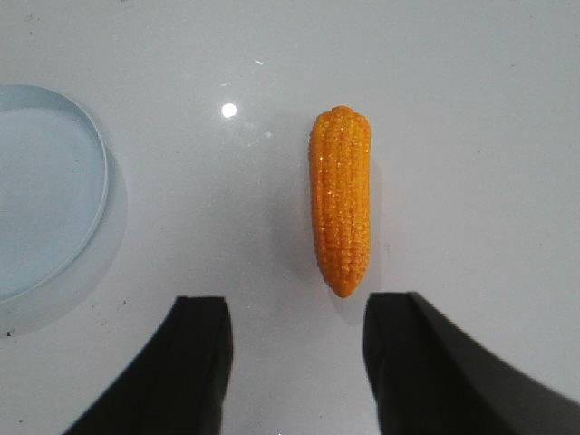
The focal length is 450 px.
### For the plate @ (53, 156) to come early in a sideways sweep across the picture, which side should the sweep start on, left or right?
Left

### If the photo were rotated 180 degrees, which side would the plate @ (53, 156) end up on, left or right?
Right

